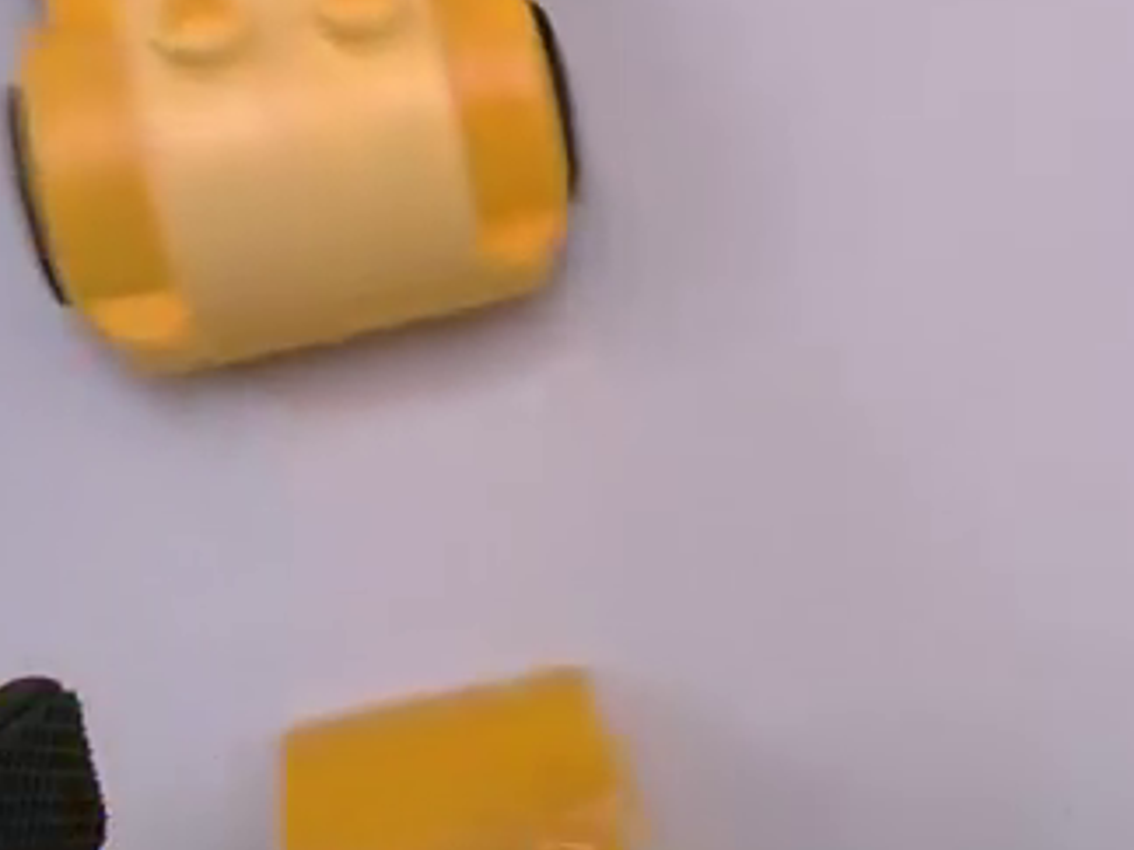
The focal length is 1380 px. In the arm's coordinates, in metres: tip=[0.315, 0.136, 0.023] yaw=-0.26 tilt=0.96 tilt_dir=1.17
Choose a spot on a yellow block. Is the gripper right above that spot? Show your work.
Yellow block: pixel (460, 827)
Going straight down, the gripper lands at: (642, 834)
Gap right in the image ≈ -0.019 m
Gap up in the image ≈ -0.001 m
Image right, in the arm's axes = (cos(yaw), sin(yaw)) = (cos(-0.26), sin(-0.26)) = (0.966, -0.257)
Image up, in the arm's axes = (-sin(yaw), cos(yaw)) = (0.257, 0.966)
Move = gap right × image right + gap up × image up = -0.019 × (0.966, -0.257) + (-0.001) × (0.257, 0.966) = (-0.019, 0.004) m
New position = tip + move = (0.315, 0.136) + (-0.019, 0.004) = (0.296, 0.140) m
Length of the move = √((-0.019)² + 0.004²) = 0.019 m
Lined up (within 0.02 m)? 0.019 < 0.02, so yes
